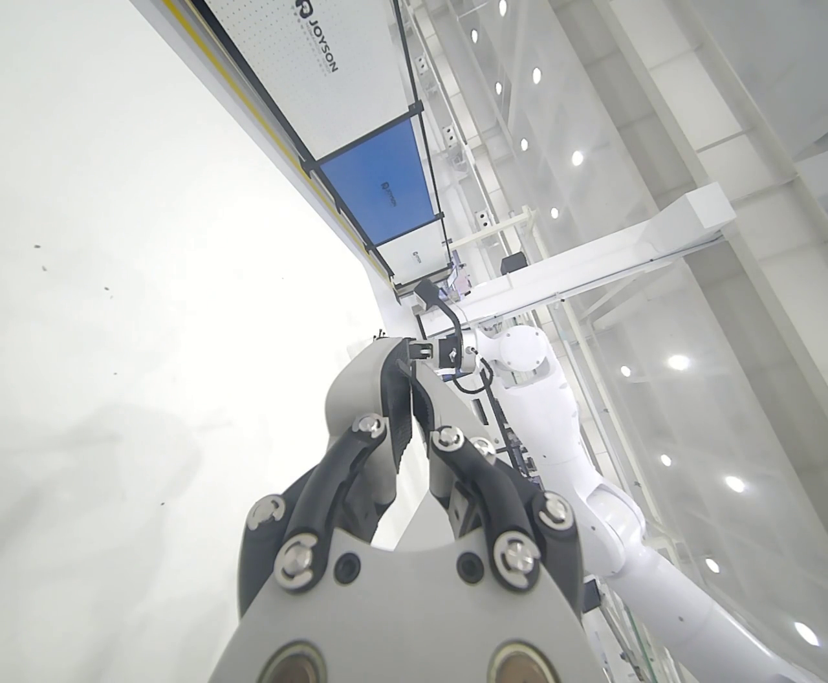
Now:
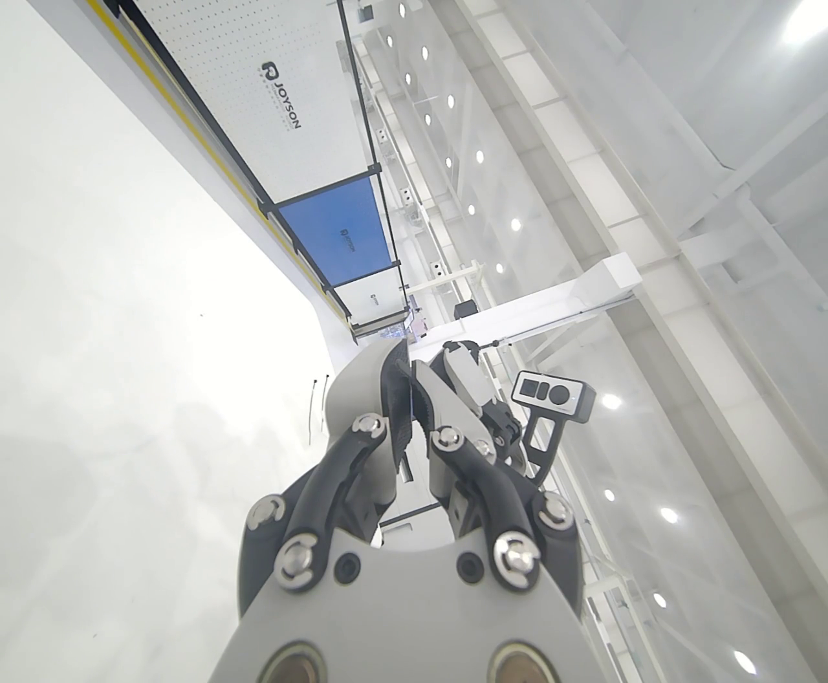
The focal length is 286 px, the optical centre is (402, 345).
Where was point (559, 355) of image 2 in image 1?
[621, 310]
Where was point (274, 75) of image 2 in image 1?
[308, 11]
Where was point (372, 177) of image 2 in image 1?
[414, 118]
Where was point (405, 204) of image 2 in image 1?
[448, 145]
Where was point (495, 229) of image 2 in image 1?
[551, 165]
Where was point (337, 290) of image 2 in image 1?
[380, 248]
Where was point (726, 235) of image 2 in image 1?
out of view
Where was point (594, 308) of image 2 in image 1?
[668, 254]
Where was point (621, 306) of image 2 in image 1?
[705, 250]
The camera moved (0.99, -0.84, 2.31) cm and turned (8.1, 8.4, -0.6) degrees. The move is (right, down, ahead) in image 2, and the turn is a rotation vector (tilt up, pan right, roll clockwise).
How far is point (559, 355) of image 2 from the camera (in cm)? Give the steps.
Same point in image 1: (621, 310)
Lens distortion: small
Corrected for the turn = (621, 310) rotated by (-8.1, -8.4, 0.6) degrees = (560, 354)
Disparity in x = 560 - 559 = 1 px, too small to triangulate
Depth by eye ≈ 406.7 cm
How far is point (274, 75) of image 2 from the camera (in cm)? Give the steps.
Same point in image 1: (308, 11)
Lens distortion: small
Corrected for the turn = (308, 11) rotated by (-8.1, -8.4, 0.6) degrees = (279, 78)
Disparity in x = 279 - 274 = 5 px, too small to triangulate
Depth by eye ≈ 138.3 cm
